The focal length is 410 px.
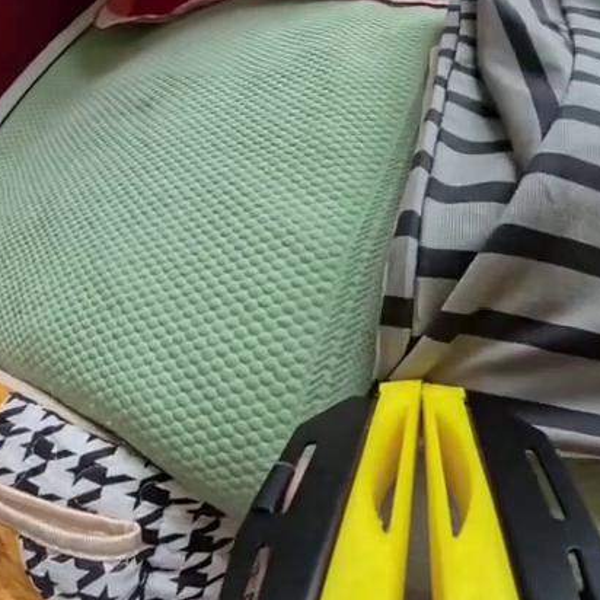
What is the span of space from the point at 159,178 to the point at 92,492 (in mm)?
235

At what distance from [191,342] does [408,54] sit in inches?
12.12

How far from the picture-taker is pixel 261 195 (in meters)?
0.294

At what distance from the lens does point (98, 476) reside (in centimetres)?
24.7

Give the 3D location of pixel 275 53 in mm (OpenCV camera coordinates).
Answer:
(-38, -247, 390)

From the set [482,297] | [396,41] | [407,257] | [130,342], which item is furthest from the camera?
[396,41]

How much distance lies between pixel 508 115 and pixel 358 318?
0.172 m

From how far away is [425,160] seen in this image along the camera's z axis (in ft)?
0.878

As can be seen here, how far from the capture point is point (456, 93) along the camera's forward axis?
0.890 ft

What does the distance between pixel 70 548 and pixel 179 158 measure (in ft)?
0.954

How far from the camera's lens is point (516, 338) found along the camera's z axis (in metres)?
0.185

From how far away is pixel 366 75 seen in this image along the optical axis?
1.109ft

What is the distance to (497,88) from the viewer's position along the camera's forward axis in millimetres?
258

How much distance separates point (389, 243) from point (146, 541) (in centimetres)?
25.3

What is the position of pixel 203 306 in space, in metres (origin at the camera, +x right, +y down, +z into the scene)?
(-0.061, 0.002, 0.264)

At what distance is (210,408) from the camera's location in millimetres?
237

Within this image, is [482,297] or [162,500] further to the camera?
[162,500]

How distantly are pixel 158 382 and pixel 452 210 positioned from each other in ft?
0.668

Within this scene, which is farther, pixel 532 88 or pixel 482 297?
pixel 532 88

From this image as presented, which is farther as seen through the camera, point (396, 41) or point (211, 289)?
point (396, 41)

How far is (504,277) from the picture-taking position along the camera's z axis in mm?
190

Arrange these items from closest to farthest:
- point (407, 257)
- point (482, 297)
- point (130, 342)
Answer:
point (482, 297) < point (407, 257) < point (130, 342)

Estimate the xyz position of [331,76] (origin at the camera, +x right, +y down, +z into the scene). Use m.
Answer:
(0.016, -0.197, 0.345)
